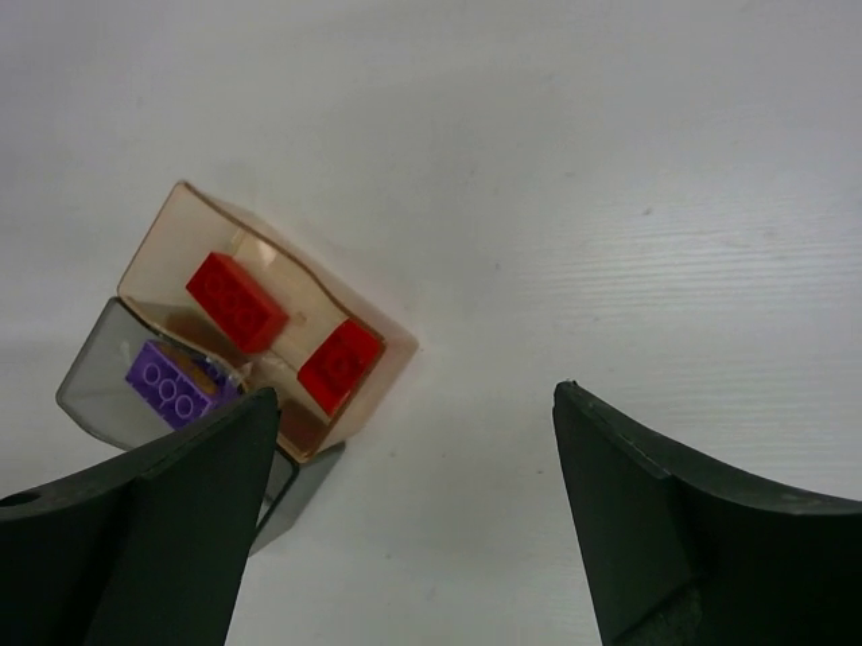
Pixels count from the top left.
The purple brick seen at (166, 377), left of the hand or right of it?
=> left
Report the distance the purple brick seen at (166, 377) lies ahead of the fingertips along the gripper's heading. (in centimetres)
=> around 10.0 cm
